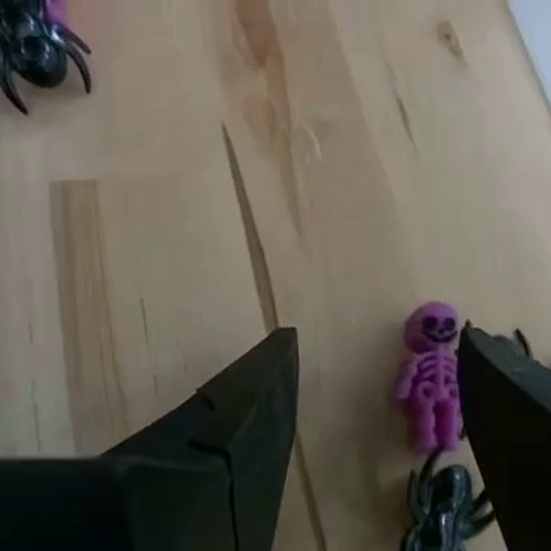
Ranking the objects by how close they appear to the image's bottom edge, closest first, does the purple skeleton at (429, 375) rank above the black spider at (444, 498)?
no
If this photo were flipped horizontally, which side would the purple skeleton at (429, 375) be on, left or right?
left
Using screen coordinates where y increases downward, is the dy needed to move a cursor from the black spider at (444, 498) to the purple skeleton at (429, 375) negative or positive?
negative
